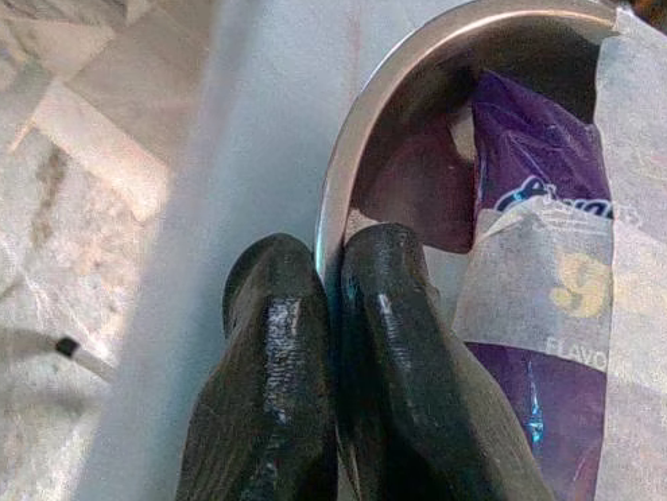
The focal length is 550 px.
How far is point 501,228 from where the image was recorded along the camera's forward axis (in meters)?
0.12

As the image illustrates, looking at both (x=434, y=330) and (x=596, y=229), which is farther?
(x=596, y=229)

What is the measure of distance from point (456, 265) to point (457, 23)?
58mm

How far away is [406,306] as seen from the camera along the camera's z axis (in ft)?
0.24

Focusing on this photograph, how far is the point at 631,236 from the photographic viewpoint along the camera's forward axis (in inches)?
4.72

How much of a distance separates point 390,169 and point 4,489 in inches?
27.84

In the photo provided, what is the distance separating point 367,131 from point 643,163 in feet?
0.23

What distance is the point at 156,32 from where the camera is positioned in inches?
39.05

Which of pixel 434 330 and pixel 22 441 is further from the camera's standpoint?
pixel 22 441

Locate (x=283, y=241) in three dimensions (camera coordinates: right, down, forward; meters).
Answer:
(-0.008, -0.001, 0.091)

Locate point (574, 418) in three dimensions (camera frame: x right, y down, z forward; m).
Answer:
(0.043, 0.030, 0.102)

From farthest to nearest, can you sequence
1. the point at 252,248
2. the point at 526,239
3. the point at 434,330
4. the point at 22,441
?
the point at 22,441
the point at 526,239
the point at 252,248
the point at 434,330

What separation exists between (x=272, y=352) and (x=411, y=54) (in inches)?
3.29

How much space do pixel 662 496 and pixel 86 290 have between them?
78.2cm

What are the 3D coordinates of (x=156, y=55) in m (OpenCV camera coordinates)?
(-0.328, -0.361, 0.975)

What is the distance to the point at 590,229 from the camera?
11.8cm

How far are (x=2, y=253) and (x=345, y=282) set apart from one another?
0.78 meters

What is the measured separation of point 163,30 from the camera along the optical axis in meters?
1.00

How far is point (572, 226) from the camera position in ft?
0.39

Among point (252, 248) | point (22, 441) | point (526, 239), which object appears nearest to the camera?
point (252, 248)

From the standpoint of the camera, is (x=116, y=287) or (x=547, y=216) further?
(x=116, y=287)

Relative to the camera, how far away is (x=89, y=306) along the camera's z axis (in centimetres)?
75.9

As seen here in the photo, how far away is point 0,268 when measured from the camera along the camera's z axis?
0.70 m
